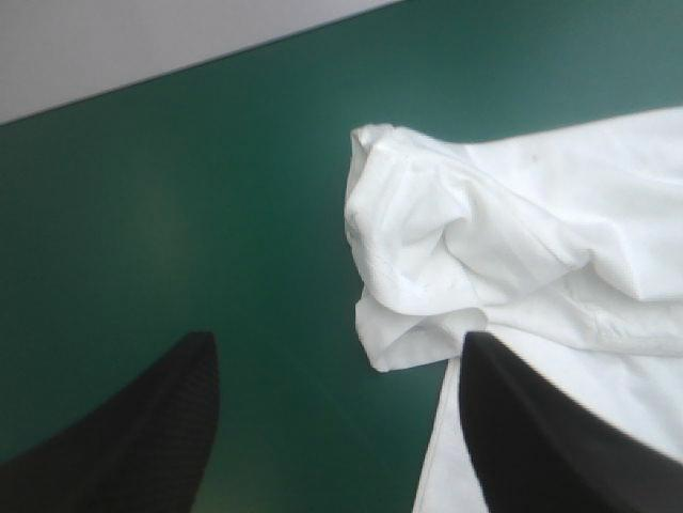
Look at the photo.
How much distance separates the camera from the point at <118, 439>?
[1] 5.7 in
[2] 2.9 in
2
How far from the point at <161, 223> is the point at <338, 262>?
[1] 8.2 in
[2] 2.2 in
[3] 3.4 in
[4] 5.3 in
4
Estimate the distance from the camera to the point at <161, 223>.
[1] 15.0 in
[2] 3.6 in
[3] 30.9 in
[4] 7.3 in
1
